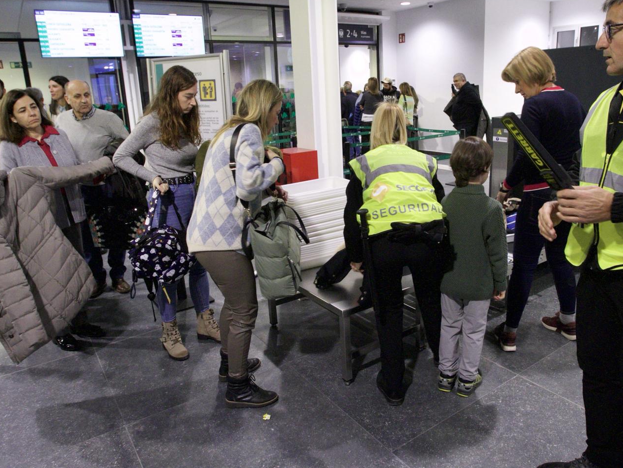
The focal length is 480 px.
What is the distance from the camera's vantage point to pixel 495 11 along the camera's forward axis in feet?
33.4

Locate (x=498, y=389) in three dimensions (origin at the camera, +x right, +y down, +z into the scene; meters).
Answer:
(0.97, 0.80, 2.45)

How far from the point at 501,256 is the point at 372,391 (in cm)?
96

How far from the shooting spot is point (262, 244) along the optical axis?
2.27m

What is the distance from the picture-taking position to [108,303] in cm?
377

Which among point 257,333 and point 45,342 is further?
point 257,333

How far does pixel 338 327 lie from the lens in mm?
3229

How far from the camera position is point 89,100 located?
3.43 metres

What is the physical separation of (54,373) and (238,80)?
9.19m

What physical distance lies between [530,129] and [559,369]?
132 cm

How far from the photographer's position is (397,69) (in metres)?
12.5

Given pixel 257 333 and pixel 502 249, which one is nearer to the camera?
pixel 502 249

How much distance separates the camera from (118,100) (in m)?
9.76

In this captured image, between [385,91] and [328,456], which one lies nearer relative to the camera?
[328,456]

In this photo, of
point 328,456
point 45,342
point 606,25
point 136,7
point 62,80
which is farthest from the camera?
point 136,7

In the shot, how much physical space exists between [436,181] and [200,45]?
816 centimetres

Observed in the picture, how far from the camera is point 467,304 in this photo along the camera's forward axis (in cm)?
231

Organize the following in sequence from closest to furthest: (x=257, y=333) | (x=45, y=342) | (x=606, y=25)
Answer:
1. (x=606, y=25)
2. (x=45, y=342)
3. (x=257, y=333)

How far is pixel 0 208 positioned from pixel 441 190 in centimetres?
227

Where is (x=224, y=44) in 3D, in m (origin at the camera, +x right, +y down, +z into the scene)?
(-1.88, -4.11, 10.41)

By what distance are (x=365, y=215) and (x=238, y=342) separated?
0.86 metres

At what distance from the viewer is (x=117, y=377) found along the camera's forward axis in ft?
9.15

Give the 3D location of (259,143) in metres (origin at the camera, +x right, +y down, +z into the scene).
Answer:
(-0.23, -0.40, 2.12)
